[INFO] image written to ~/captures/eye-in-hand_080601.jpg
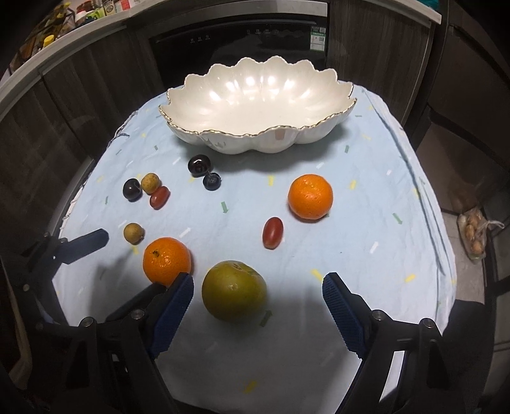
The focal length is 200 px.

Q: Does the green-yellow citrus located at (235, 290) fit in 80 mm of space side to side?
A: Yes
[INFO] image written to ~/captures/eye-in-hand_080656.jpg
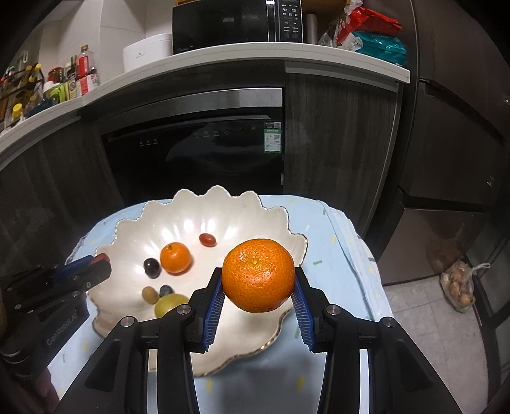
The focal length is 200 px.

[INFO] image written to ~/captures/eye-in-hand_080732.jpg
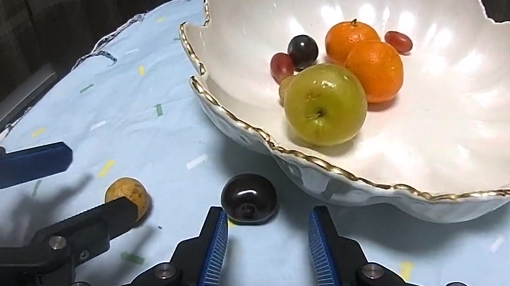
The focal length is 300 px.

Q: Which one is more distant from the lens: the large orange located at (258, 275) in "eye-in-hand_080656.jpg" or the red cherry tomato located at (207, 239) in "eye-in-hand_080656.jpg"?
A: red cherry tomato
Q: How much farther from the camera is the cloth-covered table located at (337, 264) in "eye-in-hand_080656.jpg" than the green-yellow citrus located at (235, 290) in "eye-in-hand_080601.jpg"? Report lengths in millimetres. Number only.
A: 145
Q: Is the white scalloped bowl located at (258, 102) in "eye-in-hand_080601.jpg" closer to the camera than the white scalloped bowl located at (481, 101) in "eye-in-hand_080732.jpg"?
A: No
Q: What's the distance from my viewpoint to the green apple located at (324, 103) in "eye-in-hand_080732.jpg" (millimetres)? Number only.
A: 154
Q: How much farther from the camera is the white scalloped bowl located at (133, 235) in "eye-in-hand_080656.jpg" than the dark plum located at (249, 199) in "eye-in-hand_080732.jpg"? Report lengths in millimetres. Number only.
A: 125
